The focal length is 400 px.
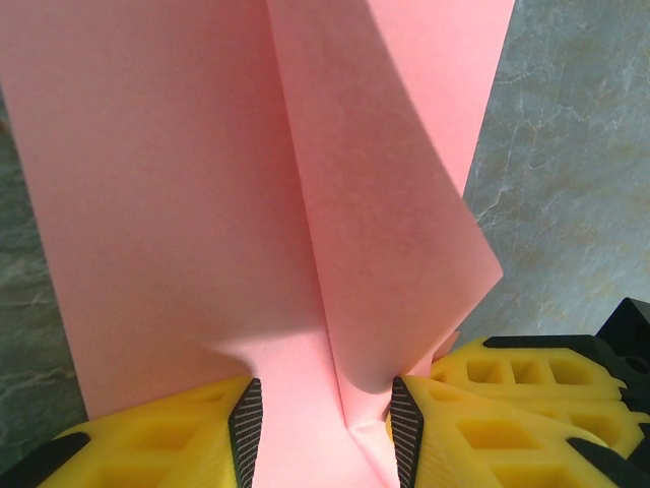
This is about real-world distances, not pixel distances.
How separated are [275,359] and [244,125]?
0.179 ft

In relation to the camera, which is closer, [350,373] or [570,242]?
[350,373]

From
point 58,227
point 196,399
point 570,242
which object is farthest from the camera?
point 570,242

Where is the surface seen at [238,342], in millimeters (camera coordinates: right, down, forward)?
(-17, 21, 85)

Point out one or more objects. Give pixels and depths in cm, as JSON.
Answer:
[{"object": "paper", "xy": [174, 203], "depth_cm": 6.5}]

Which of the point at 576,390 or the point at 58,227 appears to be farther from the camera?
the point at 576,390

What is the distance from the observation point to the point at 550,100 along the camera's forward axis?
0.13 m

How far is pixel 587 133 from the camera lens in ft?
0.51

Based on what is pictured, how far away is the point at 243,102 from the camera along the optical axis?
6.5 cm

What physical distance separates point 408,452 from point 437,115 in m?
0.07

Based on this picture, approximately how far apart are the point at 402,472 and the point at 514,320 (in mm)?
128

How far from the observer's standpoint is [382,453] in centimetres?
13.3

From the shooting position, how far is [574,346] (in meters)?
0.13

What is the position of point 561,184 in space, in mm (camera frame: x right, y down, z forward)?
(96, -24, 159)

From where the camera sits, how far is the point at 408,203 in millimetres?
88

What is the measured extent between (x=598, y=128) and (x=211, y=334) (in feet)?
0.56

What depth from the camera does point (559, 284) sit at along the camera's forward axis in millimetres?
208

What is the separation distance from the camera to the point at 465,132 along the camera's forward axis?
0.10 meters
